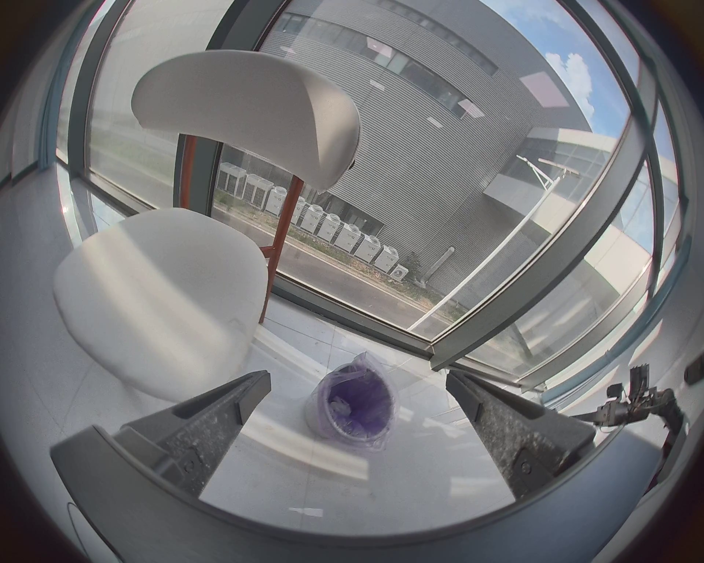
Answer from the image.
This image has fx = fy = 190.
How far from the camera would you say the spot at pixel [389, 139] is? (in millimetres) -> 542 millimetres
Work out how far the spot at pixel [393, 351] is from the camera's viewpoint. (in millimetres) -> 1030 millimetres
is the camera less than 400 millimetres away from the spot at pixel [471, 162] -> Nope
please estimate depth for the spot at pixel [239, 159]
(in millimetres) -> 590 millimetres
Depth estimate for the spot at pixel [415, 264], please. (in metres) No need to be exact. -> 0.85 metres
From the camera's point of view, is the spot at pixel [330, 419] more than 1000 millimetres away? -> Nope
